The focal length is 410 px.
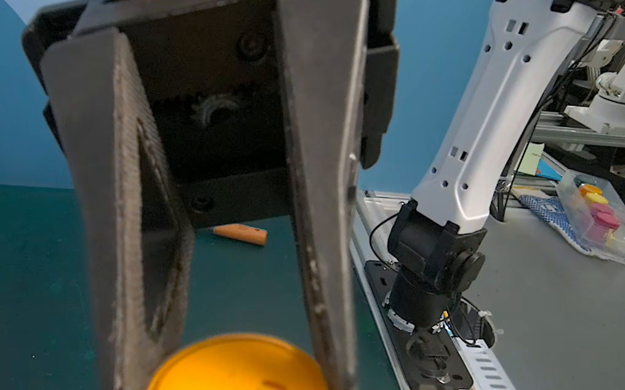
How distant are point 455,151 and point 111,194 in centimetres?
40.7

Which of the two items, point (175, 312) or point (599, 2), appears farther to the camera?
point (599, 2)

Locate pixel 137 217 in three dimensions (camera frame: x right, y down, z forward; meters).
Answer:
(-0.031, 0.004, 0.069)

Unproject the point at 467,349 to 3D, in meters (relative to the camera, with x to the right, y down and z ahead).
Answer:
(0.175, 0.172, 0.519)

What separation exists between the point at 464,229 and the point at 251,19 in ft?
1.282

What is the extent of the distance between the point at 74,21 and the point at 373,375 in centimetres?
44.1

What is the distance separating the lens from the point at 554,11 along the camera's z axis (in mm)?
374

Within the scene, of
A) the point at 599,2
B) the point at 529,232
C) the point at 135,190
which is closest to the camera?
the point at 135,190

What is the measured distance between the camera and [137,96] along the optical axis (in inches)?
3.25

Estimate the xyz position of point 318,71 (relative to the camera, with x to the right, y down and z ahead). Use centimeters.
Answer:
(0.0, -2.1, 8.0)

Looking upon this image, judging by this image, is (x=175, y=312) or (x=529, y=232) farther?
(x=529, y=232)

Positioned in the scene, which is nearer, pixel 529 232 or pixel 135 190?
pixel 135 190

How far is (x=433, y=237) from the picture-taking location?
1.484 feet

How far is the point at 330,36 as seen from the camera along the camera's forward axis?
84mm

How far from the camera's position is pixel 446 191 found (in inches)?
17.34

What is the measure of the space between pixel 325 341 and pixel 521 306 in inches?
24.61

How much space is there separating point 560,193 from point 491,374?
49.7cm

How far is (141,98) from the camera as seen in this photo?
0.086 meters

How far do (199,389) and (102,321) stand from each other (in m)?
0.019

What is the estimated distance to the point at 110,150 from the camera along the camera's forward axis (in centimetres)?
6.8

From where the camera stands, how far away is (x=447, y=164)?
1.438 ft

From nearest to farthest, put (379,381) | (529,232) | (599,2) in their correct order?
(599,2) < (379,381) < (529,232)

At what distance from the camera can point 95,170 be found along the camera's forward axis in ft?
0.218
